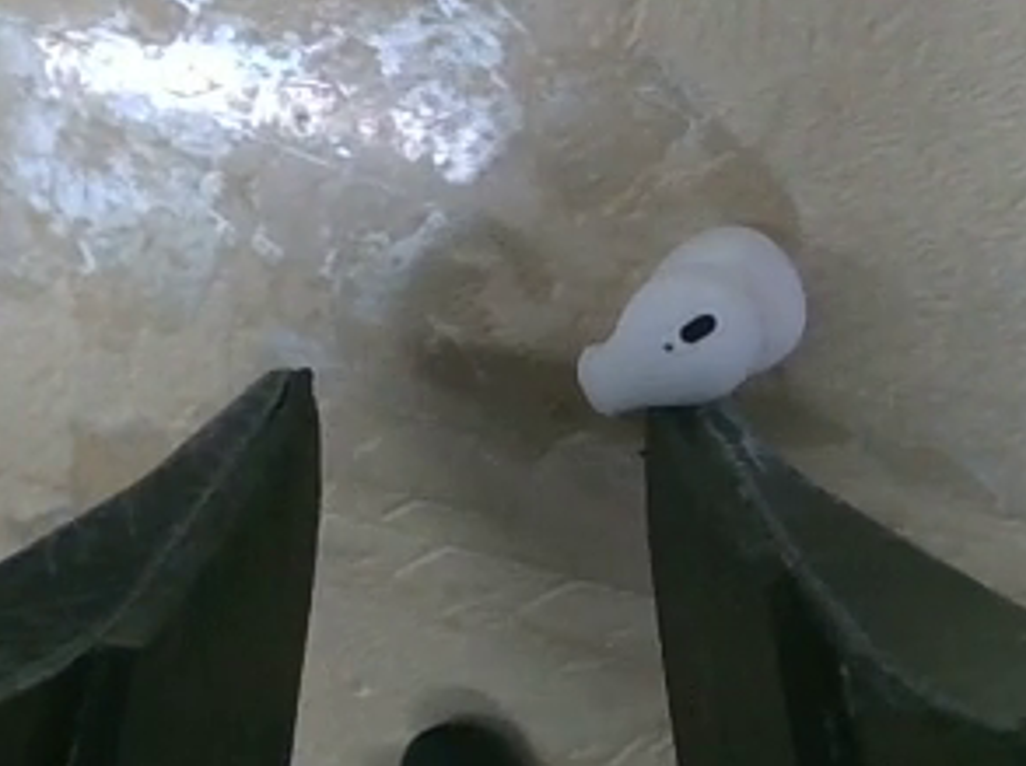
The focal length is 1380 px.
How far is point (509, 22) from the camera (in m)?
0.148
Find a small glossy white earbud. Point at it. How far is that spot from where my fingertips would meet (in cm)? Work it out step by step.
Where the fingertips would meet: pixel (480, 400), depth ~ 14.9 cm
Small glossy white earbud: pixel (719, 309), depth ~ 14.2 cm
Ahead = object depth - fingertip depth = 14.2 - 14.9 = -0.7 cm
Right of the fingertips ~ 2.5 cm
Down from the fingertips ~ -1.0 cm
Distance = sqrt(ahead**2 + right**2 + down**2) = sqrt((-0.7)**2 + 2.5**2 + (-1.0)**2) = 2.8 cm
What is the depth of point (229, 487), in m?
0.105
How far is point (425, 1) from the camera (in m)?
0.149
